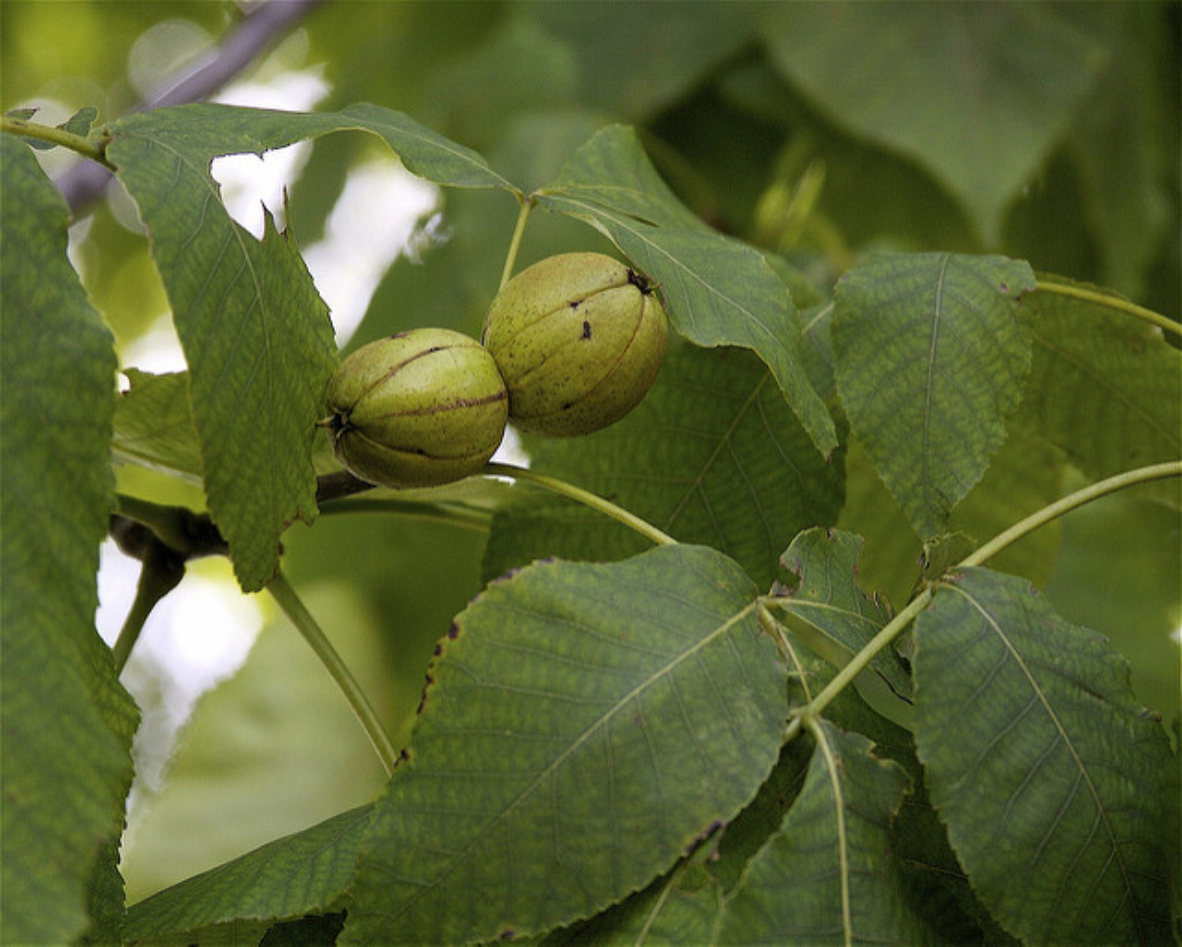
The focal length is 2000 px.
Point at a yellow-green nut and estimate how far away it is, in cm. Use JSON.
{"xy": [575, 342], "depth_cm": 40.1}
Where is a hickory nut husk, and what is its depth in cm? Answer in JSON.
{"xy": [416, 408], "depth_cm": 38.8}
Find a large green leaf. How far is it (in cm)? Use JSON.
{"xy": [252, 303], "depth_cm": 36.8}
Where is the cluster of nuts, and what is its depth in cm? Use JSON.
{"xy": [510, 375], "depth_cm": 40.6}
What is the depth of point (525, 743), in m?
0.348
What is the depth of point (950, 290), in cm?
43.1
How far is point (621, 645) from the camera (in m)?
0.358
